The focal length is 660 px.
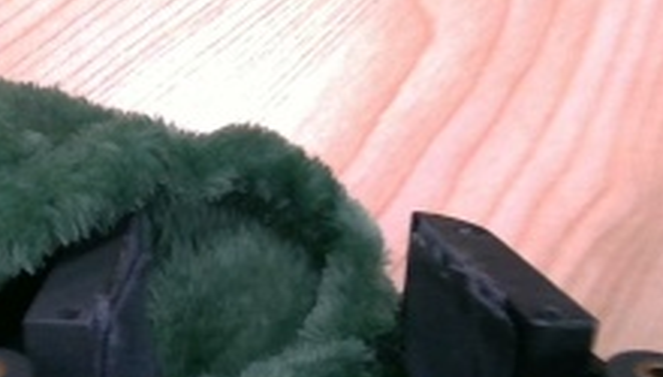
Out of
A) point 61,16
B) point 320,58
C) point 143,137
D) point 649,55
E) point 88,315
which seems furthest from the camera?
point 649,55

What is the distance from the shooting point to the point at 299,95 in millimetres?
145

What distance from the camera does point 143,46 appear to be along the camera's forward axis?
0.445 feet

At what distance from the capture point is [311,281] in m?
0.106

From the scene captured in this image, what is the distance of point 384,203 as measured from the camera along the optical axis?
0.140 metres

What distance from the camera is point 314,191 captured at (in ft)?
0.341

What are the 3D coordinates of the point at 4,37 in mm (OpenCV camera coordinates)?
(-65, -30, 124)

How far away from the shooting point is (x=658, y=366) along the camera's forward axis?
74 millimetres

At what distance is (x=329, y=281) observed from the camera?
0.106 m

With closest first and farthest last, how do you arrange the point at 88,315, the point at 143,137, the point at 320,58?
the point at 88,315, the point at 143,137, the point at 320,58

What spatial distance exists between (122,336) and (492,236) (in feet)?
0.177

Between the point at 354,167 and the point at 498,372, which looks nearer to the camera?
the point at 498,372

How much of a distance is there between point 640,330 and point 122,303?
0.118 m

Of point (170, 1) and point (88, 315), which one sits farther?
point (170, 1)

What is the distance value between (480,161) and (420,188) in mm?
18

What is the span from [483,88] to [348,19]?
36 mm

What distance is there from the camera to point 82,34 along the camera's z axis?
13.1cm

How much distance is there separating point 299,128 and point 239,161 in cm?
4.3

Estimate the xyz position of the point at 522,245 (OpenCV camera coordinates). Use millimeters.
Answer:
(40, 13, 149)

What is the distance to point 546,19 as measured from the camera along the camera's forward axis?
0.187 meters

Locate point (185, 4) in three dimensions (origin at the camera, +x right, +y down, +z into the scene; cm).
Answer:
(-3.2, -4.0, 14.5)

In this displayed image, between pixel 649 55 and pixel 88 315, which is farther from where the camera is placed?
pixel 649 55

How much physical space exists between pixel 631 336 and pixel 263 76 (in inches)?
3.76
